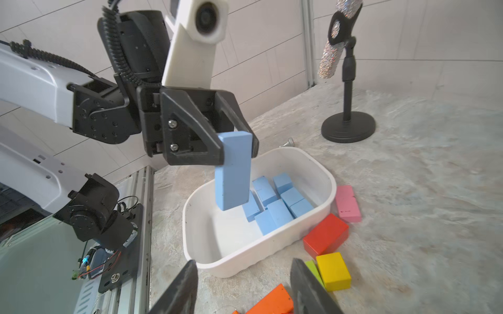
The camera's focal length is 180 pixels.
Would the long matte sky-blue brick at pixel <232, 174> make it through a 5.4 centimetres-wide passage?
yes
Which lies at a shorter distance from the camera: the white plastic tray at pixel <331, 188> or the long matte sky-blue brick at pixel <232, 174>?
long matte sky-blue brick
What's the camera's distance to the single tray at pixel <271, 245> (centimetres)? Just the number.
25.1
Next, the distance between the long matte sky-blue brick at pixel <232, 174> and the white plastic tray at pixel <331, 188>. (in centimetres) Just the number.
17.9
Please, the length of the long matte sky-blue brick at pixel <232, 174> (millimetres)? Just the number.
64
